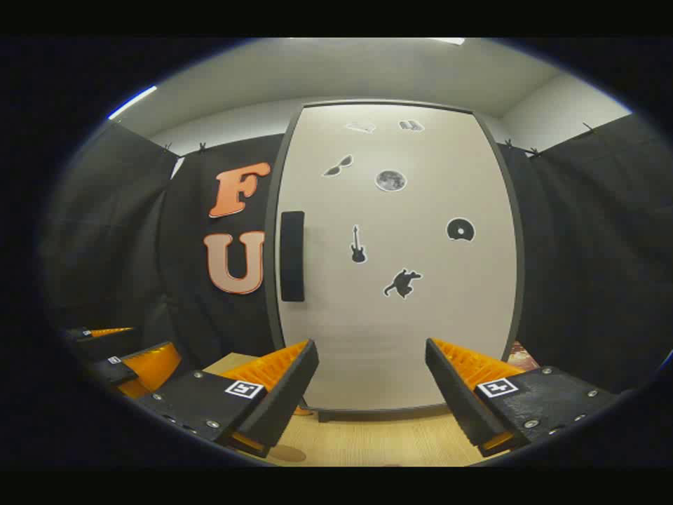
Operator: Which of the spot at pixel column 424, row 402 and the spot at pixel column 554, row 294 is the camera farther from?
Robot: The spot at pixel column 554, row 294
Operator: Not the pixel distance, the real one: how far is the cabinet door at pixel column 404, row 301 from the spot at pixel column 331, row 367?
Robot: 16 cm
Operator: How far do you reckon the spot at pixel column 367, row 256 is from the spot at pixel column 275, row 224?
Robot: 15 cm
Operator: Camera-to-spot at pixel column 367, row 256 range?
Robot: 30 cm
Operator: If I'm looking through this camera, how far away is the cabinet door at pixel column 404, row 301?
Robot: 29 cm
